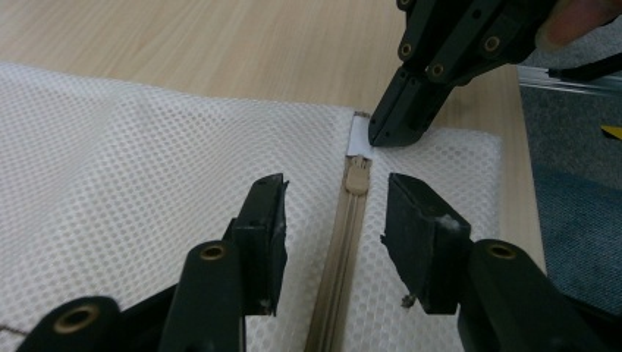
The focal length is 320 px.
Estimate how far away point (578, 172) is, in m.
0.904
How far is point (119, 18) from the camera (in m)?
0.248
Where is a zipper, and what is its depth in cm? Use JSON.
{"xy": [324, 336], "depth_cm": 12.9}
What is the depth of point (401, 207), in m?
0.086
